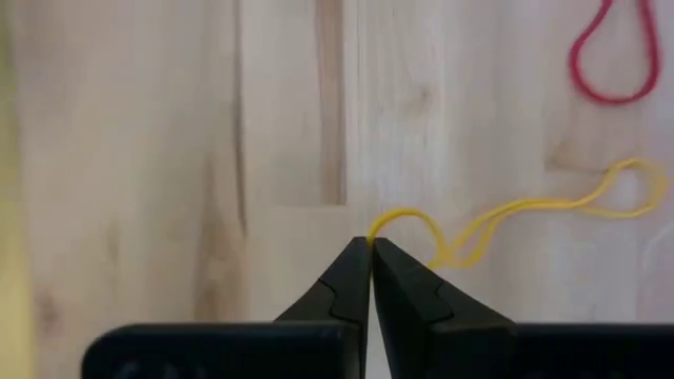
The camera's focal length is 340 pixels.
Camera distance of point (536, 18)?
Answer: About 0.148 metres
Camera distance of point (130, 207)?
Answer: About 0.143 metres
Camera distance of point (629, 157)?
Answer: About 0.152 metres
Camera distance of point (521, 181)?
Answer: About 0.150 metres
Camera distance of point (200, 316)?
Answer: About 0.145 metres
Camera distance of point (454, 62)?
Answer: About 0.147 metres
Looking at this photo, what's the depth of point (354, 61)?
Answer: About 0.145 metres
